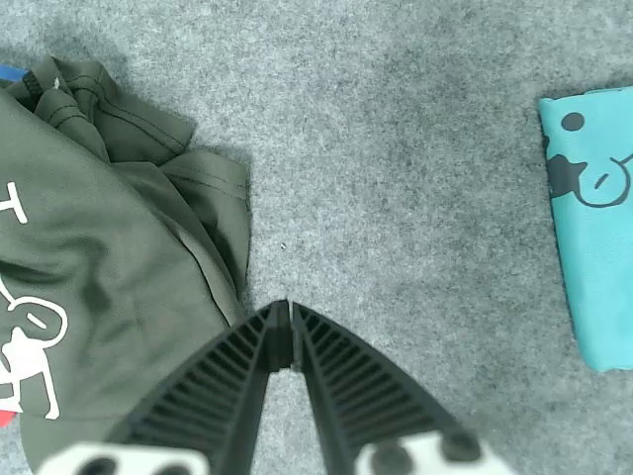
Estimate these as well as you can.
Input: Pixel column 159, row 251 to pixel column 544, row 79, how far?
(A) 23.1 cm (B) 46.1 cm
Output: A
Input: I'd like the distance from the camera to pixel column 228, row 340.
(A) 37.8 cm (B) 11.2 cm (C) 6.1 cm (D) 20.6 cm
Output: B
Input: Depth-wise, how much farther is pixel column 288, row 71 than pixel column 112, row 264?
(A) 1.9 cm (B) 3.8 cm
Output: B
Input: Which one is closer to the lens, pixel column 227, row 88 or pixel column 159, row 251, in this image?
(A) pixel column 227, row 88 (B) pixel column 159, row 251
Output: B
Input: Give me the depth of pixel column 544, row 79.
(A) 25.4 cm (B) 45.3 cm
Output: A
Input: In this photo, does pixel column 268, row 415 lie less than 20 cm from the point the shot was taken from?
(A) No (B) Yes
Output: A
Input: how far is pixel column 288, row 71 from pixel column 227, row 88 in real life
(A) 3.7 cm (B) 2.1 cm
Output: A
